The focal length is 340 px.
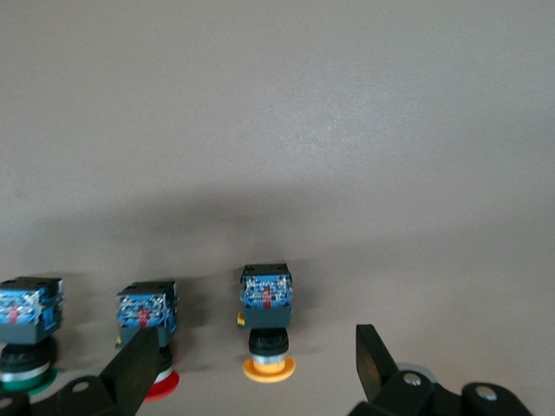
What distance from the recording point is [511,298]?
0.27m

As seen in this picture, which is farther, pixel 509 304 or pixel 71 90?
pixel 509 304

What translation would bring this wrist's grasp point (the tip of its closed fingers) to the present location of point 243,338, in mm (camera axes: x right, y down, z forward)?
(-18, 43, 104)

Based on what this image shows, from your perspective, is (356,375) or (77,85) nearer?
(77,85)

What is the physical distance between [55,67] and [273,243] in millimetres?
202

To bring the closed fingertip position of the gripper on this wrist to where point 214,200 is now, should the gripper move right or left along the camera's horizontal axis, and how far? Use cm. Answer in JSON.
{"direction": "left", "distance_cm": 3.8}

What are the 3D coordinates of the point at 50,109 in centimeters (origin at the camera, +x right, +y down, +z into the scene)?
(-16.5, -7.2, 24.0)

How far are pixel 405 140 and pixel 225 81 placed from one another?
140mm

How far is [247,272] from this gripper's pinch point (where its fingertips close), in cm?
8.2

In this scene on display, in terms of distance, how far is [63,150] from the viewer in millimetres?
244

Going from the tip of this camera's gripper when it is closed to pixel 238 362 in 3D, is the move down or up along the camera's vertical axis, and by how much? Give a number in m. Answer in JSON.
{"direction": "down", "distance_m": 0.064}

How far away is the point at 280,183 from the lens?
25.2cm

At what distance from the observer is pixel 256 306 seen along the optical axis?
0.773 feet

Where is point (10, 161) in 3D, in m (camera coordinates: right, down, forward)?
(-0.197, -0.035, 0.244)

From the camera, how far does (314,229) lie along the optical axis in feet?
0.84

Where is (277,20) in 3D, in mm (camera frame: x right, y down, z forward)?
(-2, -134, 237)

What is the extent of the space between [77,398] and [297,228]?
180 mm

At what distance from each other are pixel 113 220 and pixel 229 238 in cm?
8.8

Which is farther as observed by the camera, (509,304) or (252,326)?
(509,304)

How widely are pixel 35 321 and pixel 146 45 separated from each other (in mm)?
209

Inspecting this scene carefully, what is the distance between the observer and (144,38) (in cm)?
23.5

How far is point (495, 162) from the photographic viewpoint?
0.836 ft

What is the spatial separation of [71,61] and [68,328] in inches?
7.93

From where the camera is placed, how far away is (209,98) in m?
0.24

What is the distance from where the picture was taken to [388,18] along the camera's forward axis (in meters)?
0.24
